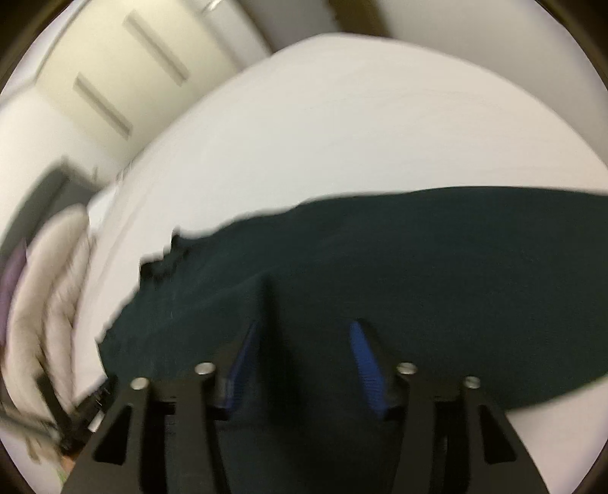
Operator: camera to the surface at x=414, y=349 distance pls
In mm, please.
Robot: Approx. 106 millimeters.
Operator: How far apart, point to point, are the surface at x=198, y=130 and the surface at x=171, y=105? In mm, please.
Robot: Approx. 1790 millimeters.
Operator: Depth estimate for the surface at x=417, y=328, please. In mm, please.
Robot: Approx. 111 millimeters.
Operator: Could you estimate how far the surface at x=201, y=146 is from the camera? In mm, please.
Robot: Approx. 405 millimeters.
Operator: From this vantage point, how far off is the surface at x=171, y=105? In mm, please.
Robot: Approx. 1542 millimeters.
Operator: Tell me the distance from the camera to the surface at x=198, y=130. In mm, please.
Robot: Approx. 507 millimeters.
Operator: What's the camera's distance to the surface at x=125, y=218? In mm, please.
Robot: Approx. 507 millimeters.
